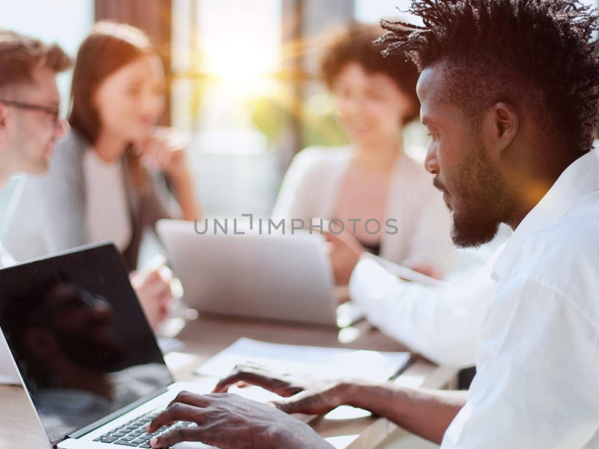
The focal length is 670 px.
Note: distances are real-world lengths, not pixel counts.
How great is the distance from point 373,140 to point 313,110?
3.12ft

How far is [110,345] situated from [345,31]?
5.57ft

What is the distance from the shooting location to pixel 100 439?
3.22 ft

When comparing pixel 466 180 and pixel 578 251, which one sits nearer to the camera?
pixel 578 251

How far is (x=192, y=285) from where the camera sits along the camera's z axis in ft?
5.75

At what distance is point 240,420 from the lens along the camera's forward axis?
93cm

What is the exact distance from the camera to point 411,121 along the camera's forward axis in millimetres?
2574

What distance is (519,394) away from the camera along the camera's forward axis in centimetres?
74

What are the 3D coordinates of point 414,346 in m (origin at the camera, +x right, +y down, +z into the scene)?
(0.25, 0.26, 1.44)

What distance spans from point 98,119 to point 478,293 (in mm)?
1544

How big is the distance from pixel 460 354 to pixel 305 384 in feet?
1.27

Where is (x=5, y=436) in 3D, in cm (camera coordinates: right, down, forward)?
(-45, 32, 102)

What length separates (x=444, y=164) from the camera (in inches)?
39.6

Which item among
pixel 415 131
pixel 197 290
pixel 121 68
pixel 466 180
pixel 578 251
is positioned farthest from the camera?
pixel 415 131

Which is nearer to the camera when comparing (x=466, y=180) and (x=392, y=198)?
(x=466, y=180)

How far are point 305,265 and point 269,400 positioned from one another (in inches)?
20.2

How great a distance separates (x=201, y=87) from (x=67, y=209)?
55.7 inches

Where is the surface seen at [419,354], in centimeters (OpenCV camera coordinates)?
(26, 29, 148)

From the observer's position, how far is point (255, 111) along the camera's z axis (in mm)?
3526

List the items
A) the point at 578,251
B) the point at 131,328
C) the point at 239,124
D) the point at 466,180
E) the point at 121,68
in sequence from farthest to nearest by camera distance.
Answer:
the point at 239,124
the point at 121,68
the point at 131,328
the point at 466,180
the point at 578,251

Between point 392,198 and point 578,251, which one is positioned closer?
point 578,251

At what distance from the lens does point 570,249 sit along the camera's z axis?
2.53ft

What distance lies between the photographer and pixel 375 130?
96.7 inches
